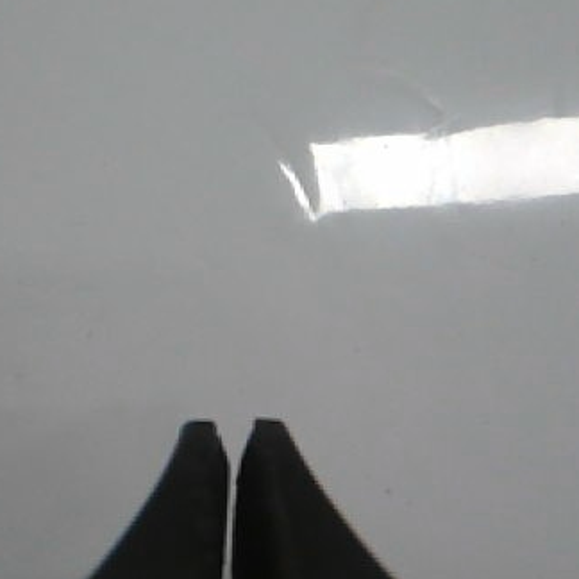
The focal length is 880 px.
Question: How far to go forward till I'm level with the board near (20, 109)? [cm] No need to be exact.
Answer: 8 cm.

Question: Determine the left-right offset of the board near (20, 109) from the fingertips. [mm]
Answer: Left by 41 mm.

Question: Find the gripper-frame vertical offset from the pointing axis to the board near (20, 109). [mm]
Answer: Up by 33 mm.

